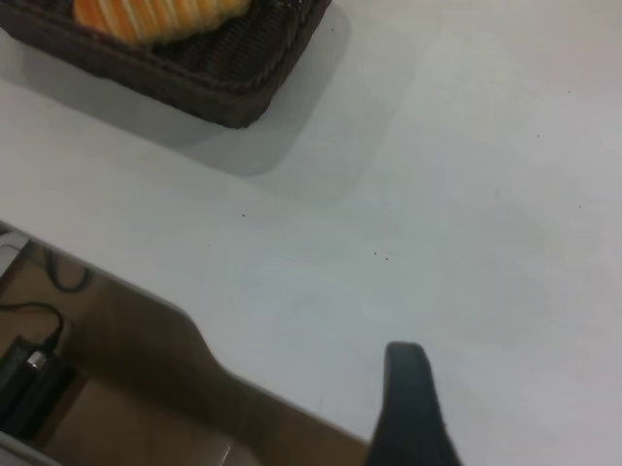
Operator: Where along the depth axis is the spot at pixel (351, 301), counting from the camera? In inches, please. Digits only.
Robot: 17.1
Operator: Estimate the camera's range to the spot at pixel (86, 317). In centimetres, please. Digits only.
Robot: 133.2
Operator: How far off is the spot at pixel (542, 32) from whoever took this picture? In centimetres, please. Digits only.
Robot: 54.3
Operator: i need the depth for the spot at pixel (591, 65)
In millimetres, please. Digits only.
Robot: 530
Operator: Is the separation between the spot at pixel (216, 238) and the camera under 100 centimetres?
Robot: yes
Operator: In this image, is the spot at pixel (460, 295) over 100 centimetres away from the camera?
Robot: no
